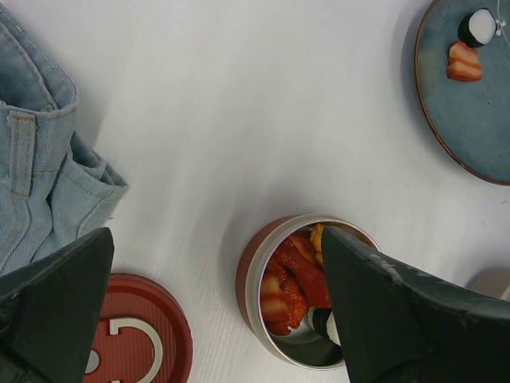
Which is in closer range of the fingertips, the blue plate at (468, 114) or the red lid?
the red lid
